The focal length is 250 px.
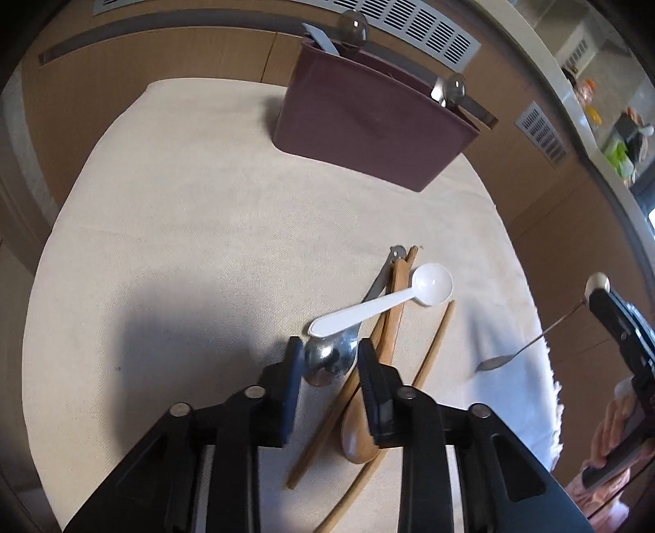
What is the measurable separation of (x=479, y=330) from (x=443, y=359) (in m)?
0.060

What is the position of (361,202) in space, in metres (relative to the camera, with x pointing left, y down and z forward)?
(-0.029, -0.065, 0.212)

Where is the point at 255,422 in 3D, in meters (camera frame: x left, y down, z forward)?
(0.021, 0.043, 0.063)

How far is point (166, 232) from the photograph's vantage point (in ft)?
0.441

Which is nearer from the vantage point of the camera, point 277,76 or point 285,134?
point 285,134

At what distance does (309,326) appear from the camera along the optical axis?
14.3 centimetres

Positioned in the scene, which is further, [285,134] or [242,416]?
[285,134]

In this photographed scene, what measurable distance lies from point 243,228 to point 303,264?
4.7 cm

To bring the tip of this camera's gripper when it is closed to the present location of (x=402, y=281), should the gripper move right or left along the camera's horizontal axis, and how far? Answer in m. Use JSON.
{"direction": "right", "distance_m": 0.054}

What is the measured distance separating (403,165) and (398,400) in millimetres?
222

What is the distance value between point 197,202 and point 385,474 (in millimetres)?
213

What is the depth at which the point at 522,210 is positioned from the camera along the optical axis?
24.54 inches

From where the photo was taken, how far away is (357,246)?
18.5 centimetres

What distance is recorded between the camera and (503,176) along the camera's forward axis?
0.488 meters

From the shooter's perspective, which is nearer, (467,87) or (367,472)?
(367,472)

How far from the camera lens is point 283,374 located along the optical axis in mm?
84

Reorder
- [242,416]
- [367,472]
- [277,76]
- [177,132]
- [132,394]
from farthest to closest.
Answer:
[277,76]
[177,132]
[367,472]
[132,394]
[242,416]

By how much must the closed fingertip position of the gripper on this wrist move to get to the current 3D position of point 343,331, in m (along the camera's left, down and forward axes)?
(-0.009, -0.003, 0.014)

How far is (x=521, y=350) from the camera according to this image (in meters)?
0.211

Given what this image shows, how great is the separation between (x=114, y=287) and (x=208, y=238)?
0.069 metres

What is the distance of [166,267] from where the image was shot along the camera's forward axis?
0.411ft

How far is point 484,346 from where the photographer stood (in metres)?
0.191

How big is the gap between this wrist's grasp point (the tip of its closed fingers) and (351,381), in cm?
2.9

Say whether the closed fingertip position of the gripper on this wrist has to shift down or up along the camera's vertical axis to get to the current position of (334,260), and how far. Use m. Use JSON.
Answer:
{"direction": "up", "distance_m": 0.046}

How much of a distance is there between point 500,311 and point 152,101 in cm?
46.2

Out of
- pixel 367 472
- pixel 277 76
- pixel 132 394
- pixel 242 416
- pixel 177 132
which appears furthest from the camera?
pixel 277 76

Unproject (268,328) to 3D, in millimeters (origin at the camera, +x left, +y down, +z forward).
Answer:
(33, 28, 134)
